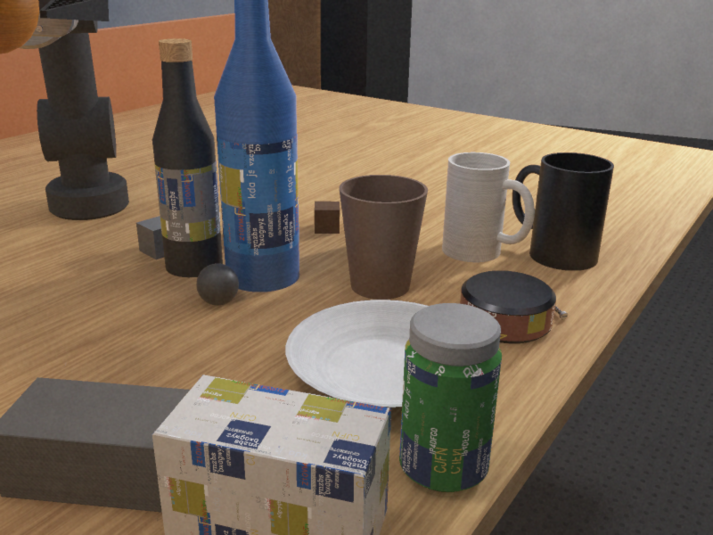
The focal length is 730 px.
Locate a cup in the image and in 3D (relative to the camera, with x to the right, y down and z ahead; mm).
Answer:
[381,232], at (23, -33, 674)

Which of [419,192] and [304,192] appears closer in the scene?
[419,192]

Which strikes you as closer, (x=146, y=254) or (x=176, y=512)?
(x=176, y=512)

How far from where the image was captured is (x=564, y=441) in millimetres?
1531

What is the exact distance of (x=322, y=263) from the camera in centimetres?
78.8

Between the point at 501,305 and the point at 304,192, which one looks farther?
the point at 304,192

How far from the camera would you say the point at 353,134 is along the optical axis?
1.284m

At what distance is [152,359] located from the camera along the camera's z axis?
609 mm

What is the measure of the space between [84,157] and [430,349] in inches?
24.06

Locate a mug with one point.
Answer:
(480, 207)

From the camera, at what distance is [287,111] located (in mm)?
666

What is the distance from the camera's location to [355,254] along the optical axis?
700 mm

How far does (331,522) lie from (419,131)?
100.4cm

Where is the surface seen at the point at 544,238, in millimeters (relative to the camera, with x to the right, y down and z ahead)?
(202, -31, 781)

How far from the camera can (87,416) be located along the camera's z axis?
456 mm

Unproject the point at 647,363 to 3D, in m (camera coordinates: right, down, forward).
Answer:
(0.724, 0.238, 1.815)

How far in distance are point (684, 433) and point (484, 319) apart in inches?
51.77

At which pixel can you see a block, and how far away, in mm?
[326,217], 856 mm

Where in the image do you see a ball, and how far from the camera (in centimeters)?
(217, 284), 67.4 centimeters

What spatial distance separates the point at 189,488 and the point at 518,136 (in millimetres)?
1020

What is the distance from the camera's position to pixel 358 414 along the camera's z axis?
0.414 metres
